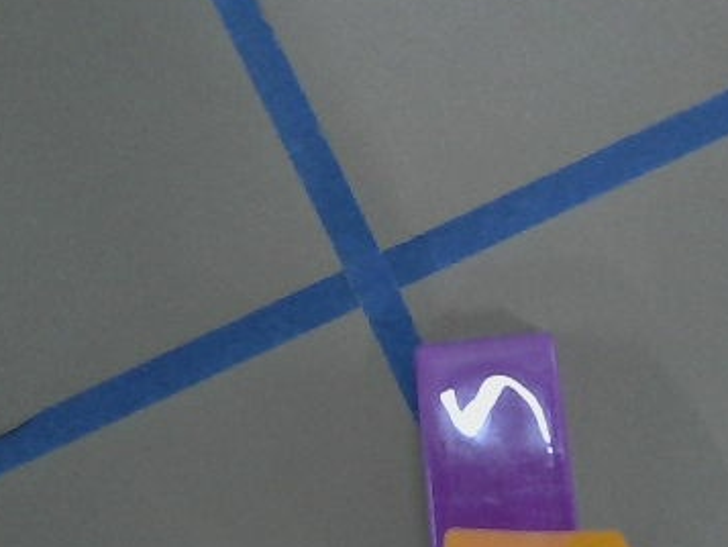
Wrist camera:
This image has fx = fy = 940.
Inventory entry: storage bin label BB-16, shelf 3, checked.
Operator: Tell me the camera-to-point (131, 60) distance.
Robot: 9.3 in
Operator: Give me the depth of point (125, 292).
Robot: 9.3 in
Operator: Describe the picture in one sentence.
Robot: Two strips of blue tape cross on a grey surface, with a glossy purple block-like object bearing a white mark at the lower right and something orange at the bottom edge.
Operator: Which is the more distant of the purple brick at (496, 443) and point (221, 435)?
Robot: point (221, 435)
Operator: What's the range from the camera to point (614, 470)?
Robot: 8.7 in
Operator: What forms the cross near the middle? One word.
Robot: Tape
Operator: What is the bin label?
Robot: BB-16
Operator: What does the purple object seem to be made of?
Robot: Smooth, shiny plastic
